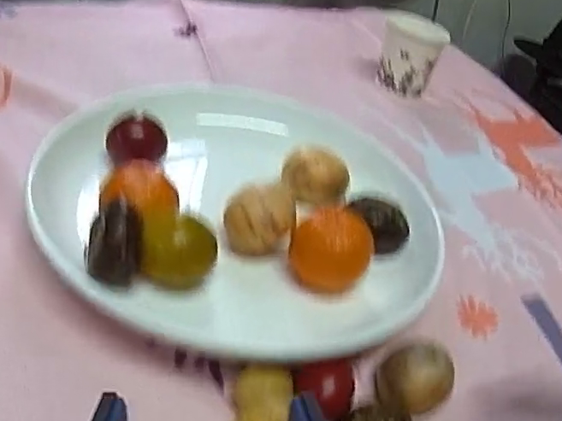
1. With the camera looking straight north, which compass direction, east or west, leads from the orange tomato at pixel 136,182 toward the paper cup?
east
2. If I tell someone to run a cable straight from the camera to one object, which needs more cable, the paper cup or the orange fruit at pixel 331,248?
the paper cup
3. If the orange tomato at pixel 136,182 rolls and bumps the paper cup, does the paper cup get pushed left or right as the camera sees it?
right
